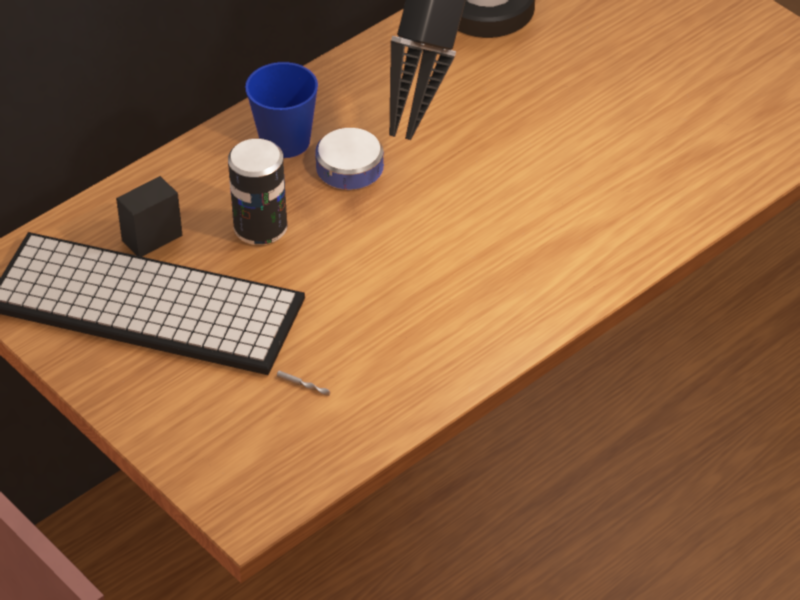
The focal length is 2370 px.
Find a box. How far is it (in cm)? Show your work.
Pixel: (149, 216)
Edge pixels: (120, 231), (178, 202)
Size in pixels = √((178 - 120)² + (231 - 202)²) = 65 px
Actual size ≈ 8.0 cm
Depth = focal length × actual size / size in pixels = 2370 × 8.0 / 65 = 291.7 cm
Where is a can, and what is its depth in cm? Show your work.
Pixel: (257, 191)
Edge pixels: (254, 139), (261, 244)
Size in pixels = √((261 - 254)² + (244 - 139)²) = 105 px
Actual size ≈ 13.1 cm
Depth = focal length × actual size / size in pixels = 2370 × 13.1 / 105 = 295.7 cm
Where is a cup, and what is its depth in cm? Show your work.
Pixel: (283, 105)
Edge pixels: (274, 142), (285, 62)
Size in pixels = √((285 - 274)² + (142 - 62)²) = 81 px
Actual size ≈ 10.4 cm
Depth = focal length × actual size / size in pixels = 2370 × 10.4 / 81 = 304.3 cm
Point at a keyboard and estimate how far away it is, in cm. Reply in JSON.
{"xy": [148, 302], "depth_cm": 279.6}
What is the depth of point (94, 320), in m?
2.777
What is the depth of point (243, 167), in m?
2.803
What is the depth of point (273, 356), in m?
2.739
